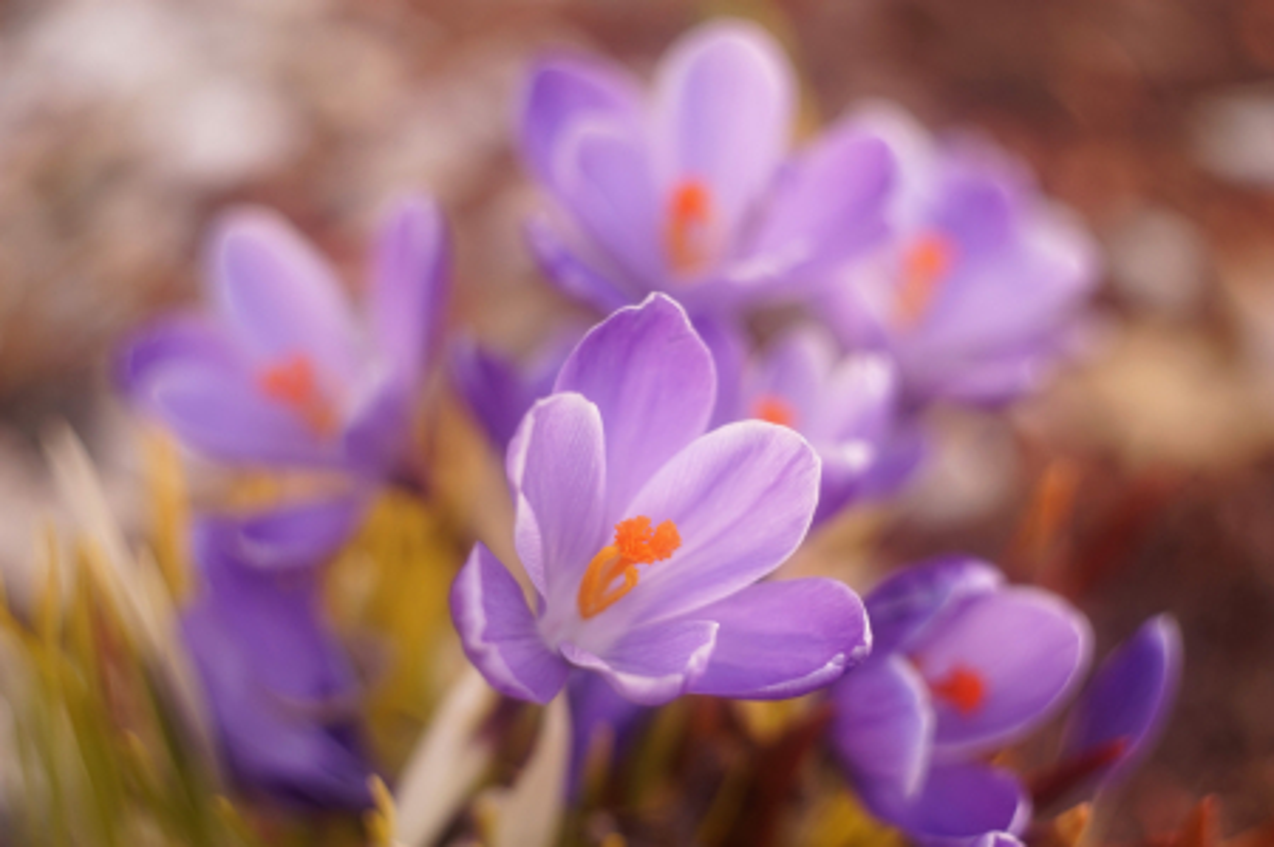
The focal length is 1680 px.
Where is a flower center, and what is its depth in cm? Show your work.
Location: (624, 562)
Edge pixels: (581, 607), (672, 522)
Size in pixels = √((672 - 581)² + (607 - 522)²) = 125 px
Real size ≈ 1.6 cm
Distance from the camera = focal length · real size / size in pixels = 1680 · 1.6 / 125 = 21.5 cm
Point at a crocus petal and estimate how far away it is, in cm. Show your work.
Location: (644, 389)
Edge pixels: (629, 516), (652, 296)
Size in pixels = √((652 - 629)² + (516 - 296)²) = 221 px
Real size ≈ 2.8 cm
Distance from the camera = focal length · real size / size in pixels = 1680 · 2.8 / 221 = 21.3 cm
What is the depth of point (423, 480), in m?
0.274
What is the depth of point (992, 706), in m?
0.244
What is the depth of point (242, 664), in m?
0.264
